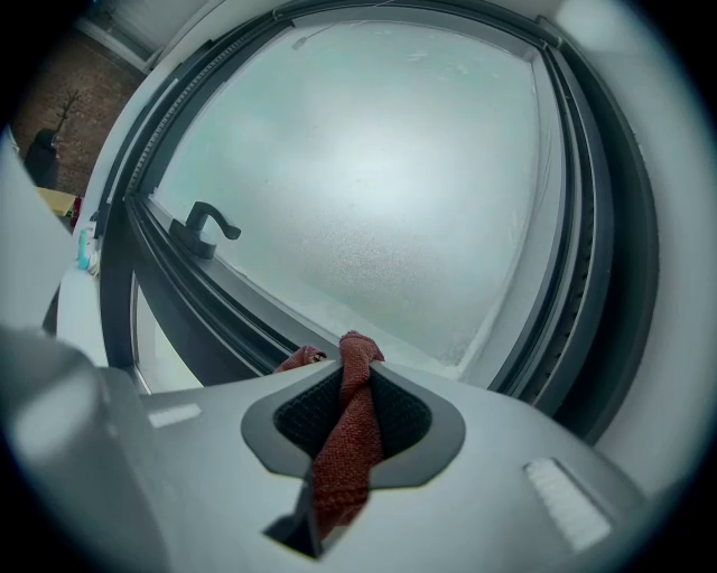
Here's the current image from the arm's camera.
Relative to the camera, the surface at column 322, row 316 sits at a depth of 17 cm.
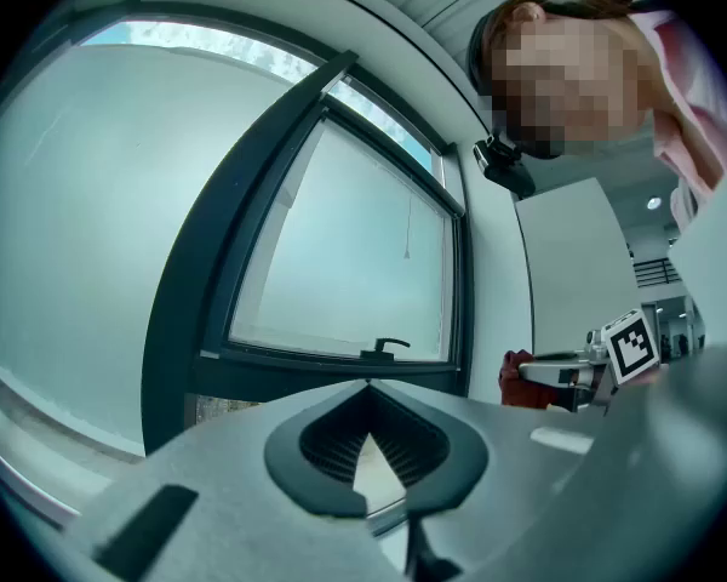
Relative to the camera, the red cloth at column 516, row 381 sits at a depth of 21 cm.
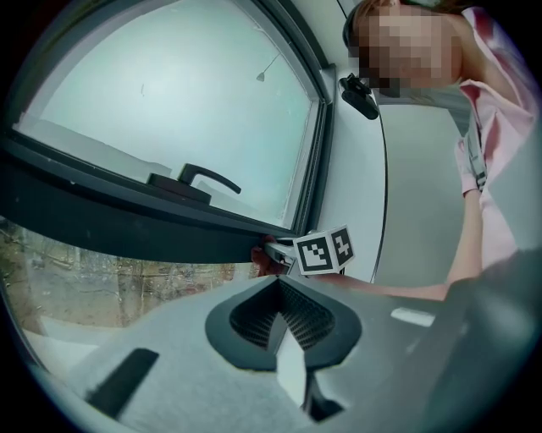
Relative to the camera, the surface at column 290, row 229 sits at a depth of 49 cm.
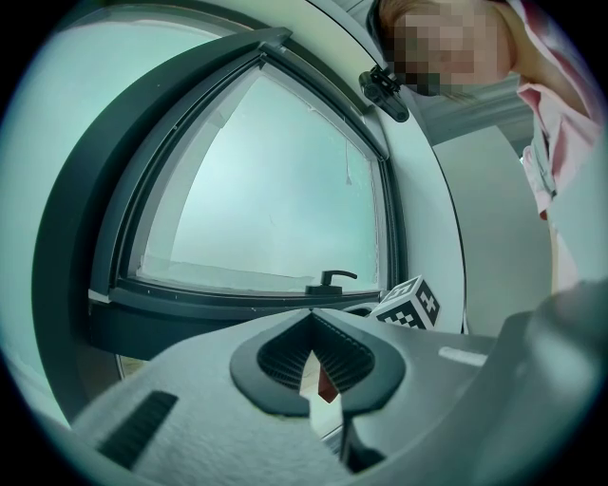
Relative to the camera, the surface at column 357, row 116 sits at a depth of 54 cm.
